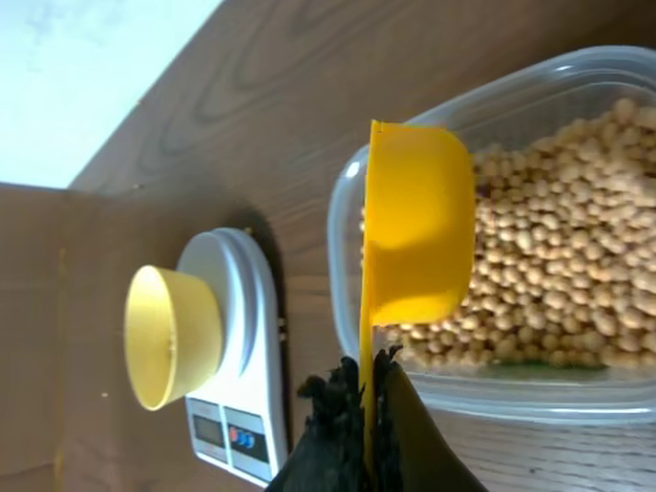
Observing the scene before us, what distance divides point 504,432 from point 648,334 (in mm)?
114

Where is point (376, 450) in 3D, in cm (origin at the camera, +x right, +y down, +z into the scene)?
(0.7, 3.1, 6.7)

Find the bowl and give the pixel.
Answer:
(171,336)

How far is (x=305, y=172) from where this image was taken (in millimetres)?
364

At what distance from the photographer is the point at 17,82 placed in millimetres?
626

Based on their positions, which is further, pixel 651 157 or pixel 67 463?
pixel 67 463

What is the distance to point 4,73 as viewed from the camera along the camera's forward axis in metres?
0.60

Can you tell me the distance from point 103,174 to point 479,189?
0.80m

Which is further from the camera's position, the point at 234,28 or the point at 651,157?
the point at 234,28

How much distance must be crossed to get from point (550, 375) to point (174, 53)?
0.59 meters

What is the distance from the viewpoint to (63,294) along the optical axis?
3.377 feet

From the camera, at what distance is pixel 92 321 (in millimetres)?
837

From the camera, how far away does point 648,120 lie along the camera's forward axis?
0.444ft

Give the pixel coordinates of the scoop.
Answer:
(417, 226)

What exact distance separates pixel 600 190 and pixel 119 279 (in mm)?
720

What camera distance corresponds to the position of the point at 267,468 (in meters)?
0.36

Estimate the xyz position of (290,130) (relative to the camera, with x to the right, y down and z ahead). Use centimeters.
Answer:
(-3.1, -9.9, 38.2)

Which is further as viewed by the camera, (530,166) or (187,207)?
(187,207)

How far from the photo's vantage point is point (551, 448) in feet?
0.68
